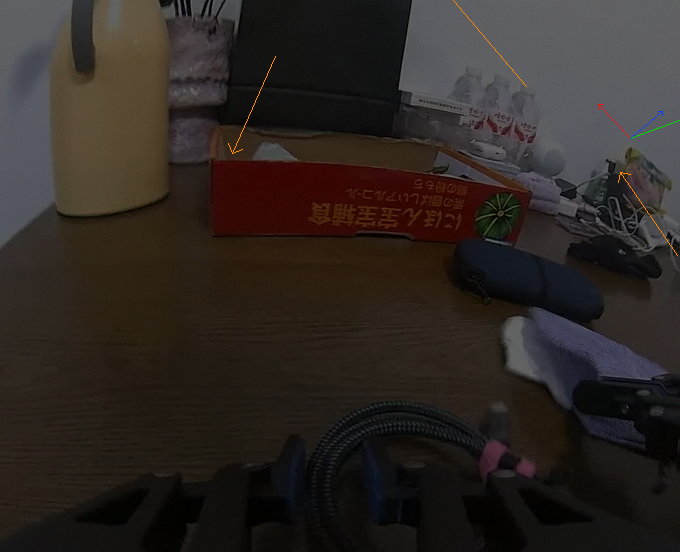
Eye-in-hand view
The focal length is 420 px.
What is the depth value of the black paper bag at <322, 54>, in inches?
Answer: around 21.9 inches
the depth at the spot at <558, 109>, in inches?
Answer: around 28.9 inches
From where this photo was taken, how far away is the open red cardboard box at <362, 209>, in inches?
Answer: around 14.5 inches
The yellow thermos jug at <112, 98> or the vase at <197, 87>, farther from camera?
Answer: the vase
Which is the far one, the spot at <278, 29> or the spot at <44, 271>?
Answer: the spot at <278, 29>
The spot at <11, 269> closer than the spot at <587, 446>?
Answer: no
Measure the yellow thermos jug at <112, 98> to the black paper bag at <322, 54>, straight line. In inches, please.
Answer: around 13.1 inches
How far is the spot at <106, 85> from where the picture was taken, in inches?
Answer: around 12.7 inches
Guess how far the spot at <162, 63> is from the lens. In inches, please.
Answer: around 14.5 inches
